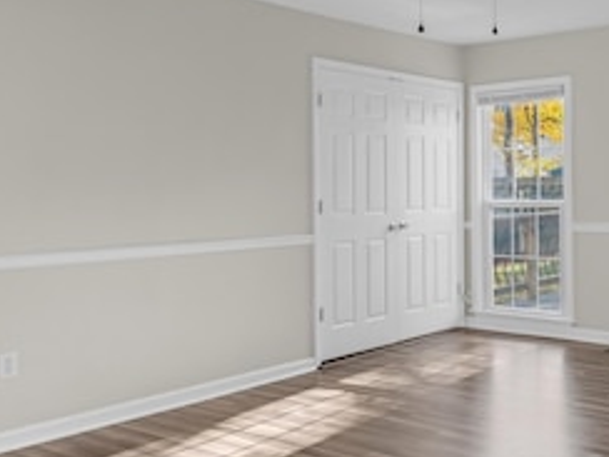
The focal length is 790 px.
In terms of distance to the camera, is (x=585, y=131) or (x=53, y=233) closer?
(x=53, y=233)

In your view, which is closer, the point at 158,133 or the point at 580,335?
the point at 158,133

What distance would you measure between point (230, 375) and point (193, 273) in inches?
27.6

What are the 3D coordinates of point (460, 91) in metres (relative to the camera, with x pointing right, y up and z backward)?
(1.36, 1.19, -6.72)

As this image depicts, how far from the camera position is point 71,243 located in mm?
4488

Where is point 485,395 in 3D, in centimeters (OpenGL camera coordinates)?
(107, -98, -460)

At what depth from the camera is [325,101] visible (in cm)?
567

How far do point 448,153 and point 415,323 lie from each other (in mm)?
1454

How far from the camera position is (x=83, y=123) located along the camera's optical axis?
4506mm

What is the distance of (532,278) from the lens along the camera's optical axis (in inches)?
254

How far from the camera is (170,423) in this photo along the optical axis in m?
4.55

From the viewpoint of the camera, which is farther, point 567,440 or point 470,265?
point 470,265

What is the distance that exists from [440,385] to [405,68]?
2.63 meters

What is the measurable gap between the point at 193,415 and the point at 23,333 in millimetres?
986

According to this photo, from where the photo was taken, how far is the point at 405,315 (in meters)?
6.32

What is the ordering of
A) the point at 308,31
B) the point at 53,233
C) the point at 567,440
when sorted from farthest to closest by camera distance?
the point at 308,31 → the point at 53,233 → the point at 567,440

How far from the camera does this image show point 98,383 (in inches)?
181

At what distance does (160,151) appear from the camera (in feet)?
15.9

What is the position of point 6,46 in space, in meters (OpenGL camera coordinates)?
(-1.42, 0.91, -4.24)

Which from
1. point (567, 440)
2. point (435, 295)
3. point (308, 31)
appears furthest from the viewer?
point (435, 295)

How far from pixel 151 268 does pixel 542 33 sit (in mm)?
3507

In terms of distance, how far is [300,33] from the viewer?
552 cm

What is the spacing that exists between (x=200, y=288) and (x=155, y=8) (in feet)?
5.47
